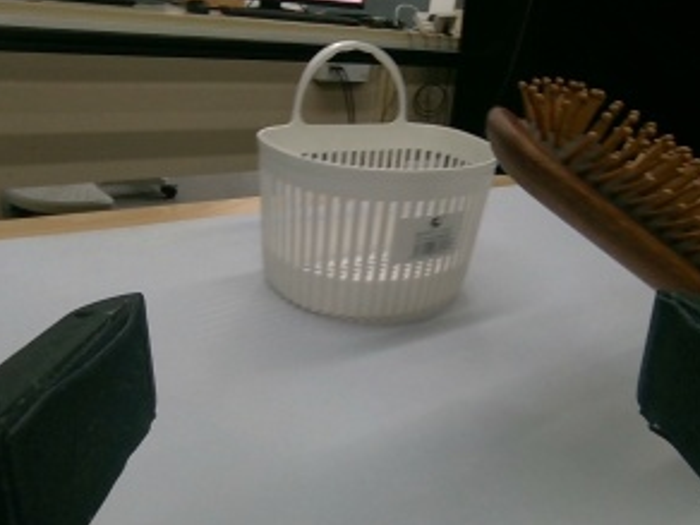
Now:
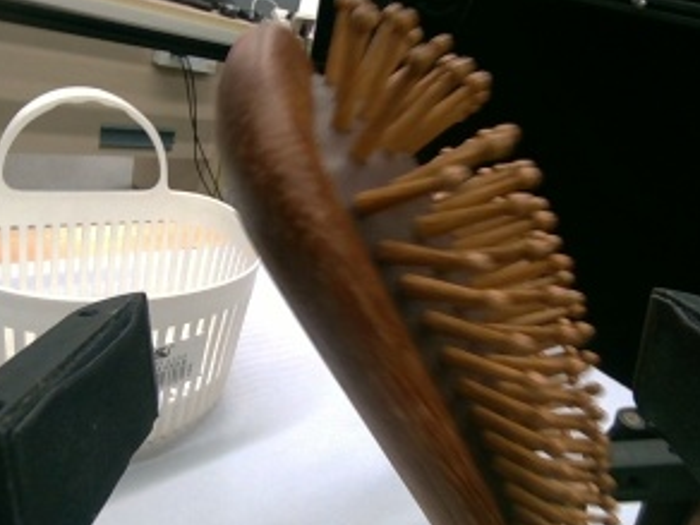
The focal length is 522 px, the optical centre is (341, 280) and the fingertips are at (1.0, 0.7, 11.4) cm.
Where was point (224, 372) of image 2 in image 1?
[468, 258]
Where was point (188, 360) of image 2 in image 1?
[451, 234]
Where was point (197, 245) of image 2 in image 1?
[430, 163]
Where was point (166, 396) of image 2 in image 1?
[433, 265]
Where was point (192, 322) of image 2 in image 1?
[456, 198]
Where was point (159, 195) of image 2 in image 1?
[400, 126]
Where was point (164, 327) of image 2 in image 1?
[438, 197]
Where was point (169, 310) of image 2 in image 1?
[442, 183]
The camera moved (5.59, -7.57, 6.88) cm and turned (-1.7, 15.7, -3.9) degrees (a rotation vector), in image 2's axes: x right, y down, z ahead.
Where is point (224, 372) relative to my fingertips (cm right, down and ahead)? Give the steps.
In image 1: (468, 258)
Lens distortion: small
With the camera's turn undone = (468, 258) rotated by (1.7, -15.7, 3.9) degrees = (324, 247)
Disparity in y = 247 - 372 = -125 px
Pixels from centre = 247 - 280 = -33 px
Depth = (focal length * move down - pixels from centre * move ahead) / disparity = (522 * (-7.57) - (-33) * 6.88) / (-125) = (-3951.54 - (-227.04)) / (-125) = -3724.5 / (-125) = 29.8 cm
Right of the camera = (x - centre x) * depth / focal length = (224 - 341) * 29.8 / 522 = -6.7 cm
Down from the camera = (y - centre y) * depth / focal length = (372 - 280) * 29.8 / 522 = 5.3 cm
From the fingertips = (right, down, depth) - fingertips = (-6.7, 5.3, 29.8) - (1.0, 0.7, 11.4) = (-7.7, 4.6, 18.4) cm
If I closed now, would that point be between the fingertips? no
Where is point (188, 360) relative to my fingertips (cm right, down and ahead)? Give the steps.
In image 1: (451, 234)
Lens distortion: small
With the camera's turn undone = (451, 234) rotated by (1.7, -15.7, 3.9) degrees = (310, 222)
Disparity in y = 222 - 360 = -138 px
Pixels from centre = 222 - 280 = -58 px
Depth = (focal length * move down - pixels from centre * move ahead) / disparity = (522 * (-7.57) - (-58) * 6.88) / (-138) = (-3951.54 - (-399.04)) / (-138) = -3552.5 / (-138) = 25.7 cm
Right of the camera = (x - centre x) * depth / focal length = (188 - 341) * 25.7 / 522 = -7.5 cm
Down from the camera = (y - centre y) * depth / focal length = (360 - 280) * 25.7 / 522 = 3.9 cm
From the fingertips = (right, down, depth) - fingertips = (-7.5, 3.9, 25.7) - (1.0, 0.7, 11.4) = (-8.5, 3.2, 14.3) cm
If I closed now, would that point be between the fingertips? no
